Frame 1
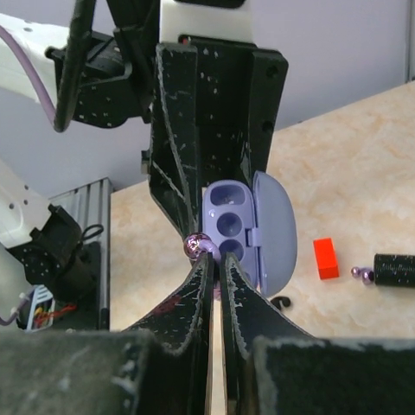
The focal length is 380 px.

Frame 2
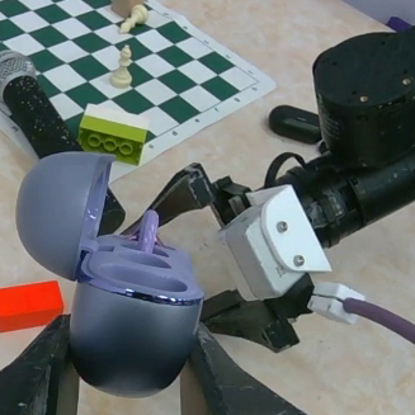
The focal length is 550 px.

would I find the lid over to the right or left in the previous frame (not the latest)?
right
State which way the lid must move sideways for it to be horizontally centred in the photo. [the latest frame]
right
